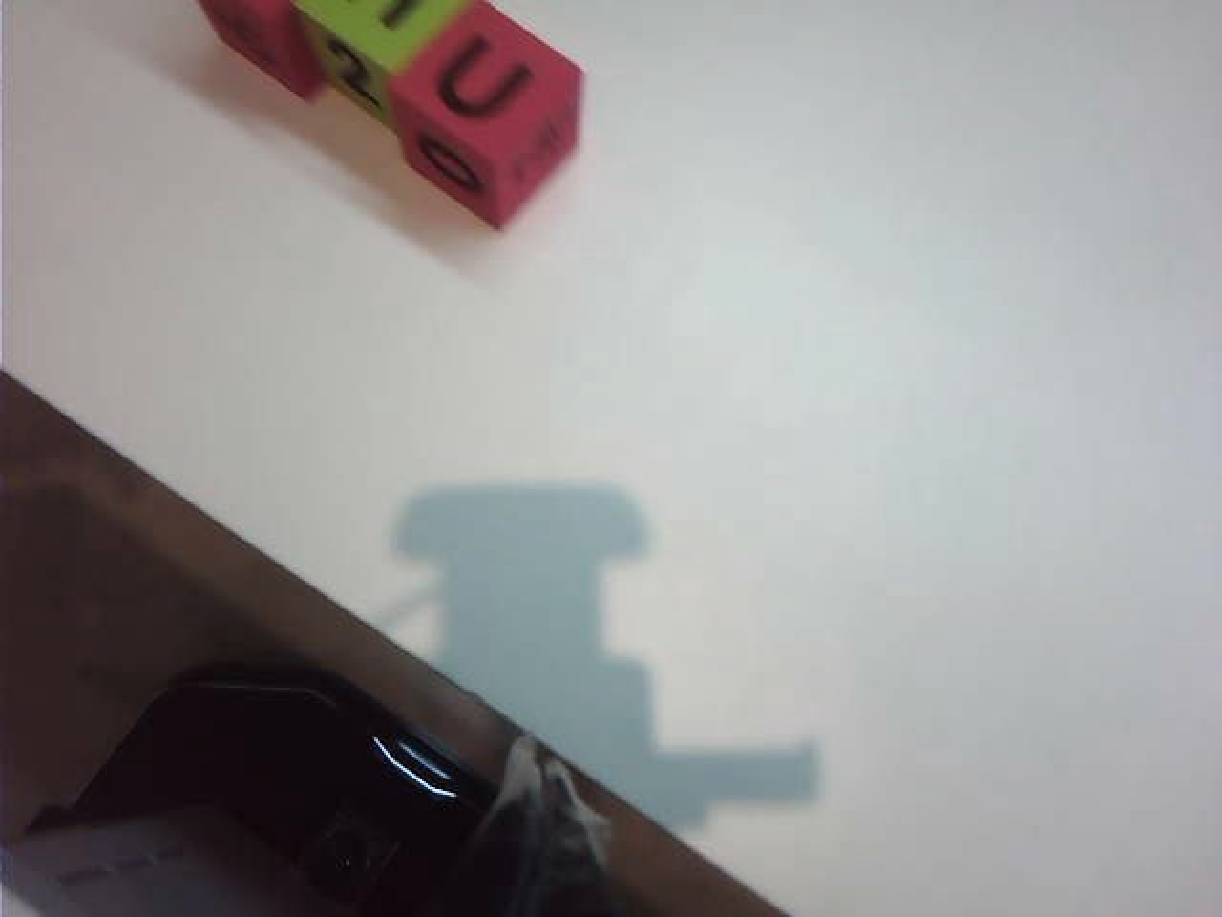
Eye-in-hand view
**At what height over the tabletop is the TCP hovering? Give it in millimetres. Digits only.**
224

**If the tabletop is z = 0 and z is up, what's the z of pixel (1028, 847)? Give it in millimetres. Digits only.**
0

